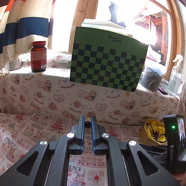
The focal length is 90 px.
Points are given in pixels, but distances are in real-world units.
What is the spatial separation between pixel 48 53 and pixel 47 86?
0.171 m

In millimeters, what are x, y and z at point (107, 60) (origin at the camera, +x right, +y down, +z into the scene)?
(32, -72, 183)

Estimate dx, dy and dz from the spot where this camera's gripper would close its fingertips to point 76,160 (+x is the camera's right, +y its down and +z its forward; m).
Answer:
(-0.025, 0.117, 0.028)

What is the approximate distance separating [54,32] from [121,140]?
1.720 feet

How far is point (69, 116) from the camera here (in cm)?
29.1

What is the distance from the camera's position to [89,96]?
0.835 ft

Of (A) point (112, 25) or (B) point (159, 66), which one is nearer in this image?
(A) point (112, 25)

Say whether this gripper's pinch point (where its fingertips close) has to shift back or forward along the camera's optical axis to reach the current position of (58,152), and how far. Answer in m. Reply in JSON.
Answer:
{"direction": "back", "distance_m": 0.078}

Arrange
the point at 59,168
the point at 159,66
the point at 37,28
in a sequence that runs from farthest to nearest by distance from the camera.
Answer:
the point at 159,66 > the point at 37,28 > the point at 59,168

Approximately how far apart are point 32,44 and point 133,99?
1.210ft

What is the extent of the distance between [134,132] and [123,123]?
0.186 ft

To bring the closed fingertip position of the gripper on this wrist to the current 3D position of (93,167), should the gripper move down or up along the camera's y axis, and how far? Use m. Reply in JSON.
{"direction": "down", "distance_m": 0.130}

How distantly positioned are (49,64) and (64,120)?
0.222 metres

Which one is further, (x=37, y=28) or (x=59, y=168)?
(x=37, y=28)

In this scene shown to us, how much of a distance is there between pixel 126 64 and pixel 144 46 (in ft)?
0.229

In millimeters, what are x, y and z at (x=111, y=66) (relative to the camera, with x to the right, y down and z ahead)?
(41, -60, 190)

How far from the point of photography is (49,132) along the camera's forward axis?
21.7cm

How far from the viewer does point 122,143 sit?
0.228 feet

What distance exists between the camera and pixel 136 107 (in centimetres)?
27.3

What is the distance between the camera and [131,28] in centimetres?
58.7

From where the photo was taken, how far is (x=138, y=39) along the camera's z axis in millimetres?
185

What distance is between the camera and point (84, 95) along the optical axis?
252 mm

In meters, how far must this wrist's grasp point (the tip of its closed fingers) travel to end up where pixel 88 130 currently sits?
0.151

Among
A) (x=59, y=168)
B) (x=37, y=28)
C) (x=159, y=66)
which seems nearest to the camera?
(x=59, y=168)

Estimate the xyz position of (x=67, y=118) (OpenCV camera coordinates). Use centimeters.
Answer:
(-8.6, 8.9, 28.4)

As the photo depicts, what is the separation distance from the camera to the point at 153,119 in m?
0.285

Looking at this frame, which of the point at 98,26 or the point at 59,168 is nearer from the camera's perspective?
the point at 59,168
